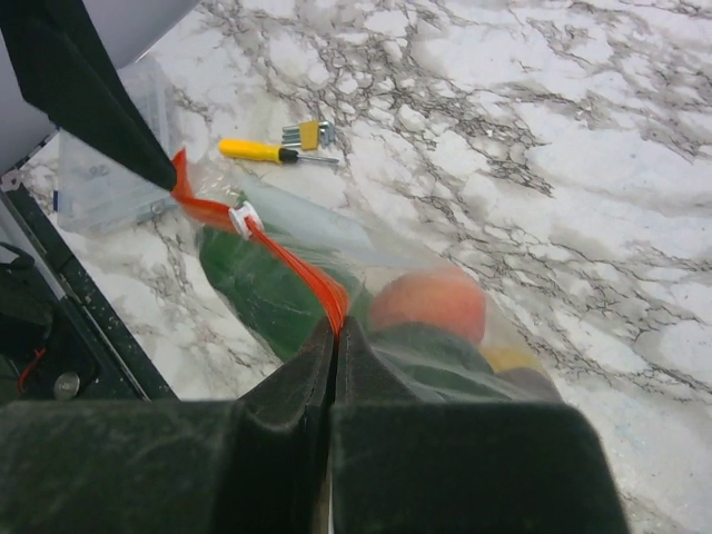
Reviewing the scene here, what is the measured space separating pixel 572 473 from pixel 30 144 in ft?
2.559

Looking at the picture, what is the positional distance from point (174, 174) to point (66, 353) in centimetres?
36.2

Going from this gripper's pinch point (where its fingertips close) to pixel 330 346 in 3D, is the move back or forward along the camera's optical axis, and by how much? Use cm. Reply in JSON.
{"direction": "back", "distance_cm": 3.4}

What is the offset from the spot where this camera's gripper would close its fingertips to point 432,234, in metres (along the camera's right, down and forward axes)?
(0.075, -0.053, 0.264)

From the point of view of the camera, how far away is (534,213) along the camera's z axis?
397 mm

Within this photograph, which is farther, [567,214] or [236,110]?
[236,110]

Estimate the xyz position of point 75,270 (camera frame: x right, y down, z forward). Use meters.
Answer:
(-0.329, 0.002, 0.501)

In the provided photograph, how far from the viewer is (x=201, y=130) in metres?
0.526

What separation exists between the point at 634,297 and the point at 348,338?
328 millimetres

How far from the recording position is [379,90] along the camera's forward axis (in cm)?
48.6

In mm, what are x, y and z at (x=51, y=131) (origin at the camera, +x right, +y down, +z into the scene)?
(-441, -197, 619)

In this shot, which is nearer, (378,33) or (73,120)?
(73,120)

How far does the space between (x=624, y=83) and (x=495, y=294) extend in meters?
0.250

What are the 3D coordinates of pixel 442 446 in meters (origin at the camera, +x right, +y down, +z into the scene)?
(0.006, 0.013, 0.032)

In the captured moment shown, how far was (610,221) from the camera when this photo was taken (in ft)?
1.243

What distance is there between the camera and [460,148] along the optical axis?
437mm

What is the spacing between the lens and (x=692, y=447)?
0.311 m

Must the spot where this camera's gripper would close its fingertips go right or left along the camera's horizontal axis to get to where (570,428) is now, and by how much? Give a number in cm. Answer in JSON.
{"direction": "right", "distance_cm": 2.2}

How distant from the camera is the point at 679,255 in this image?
0.357 metres

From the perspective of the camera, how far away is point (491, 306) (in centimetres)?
37.8

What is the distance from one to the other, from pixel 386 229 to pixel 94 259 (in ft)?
1.114

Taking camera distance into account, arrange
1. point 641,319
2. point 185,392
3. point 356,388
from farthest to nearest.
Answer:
point 185,392, point 641,319, point 356,388

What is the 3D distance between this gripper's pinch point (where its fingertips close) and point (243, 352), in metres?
0.293

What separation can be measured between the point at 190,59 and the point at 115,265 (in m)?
0.292

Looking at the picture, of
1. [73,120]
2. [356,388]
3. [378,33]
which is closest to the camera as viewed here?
[356,388]

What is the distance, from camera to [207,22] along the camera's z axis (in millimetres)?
594

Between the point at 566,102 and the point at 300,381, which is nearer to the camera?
the point at 300,381
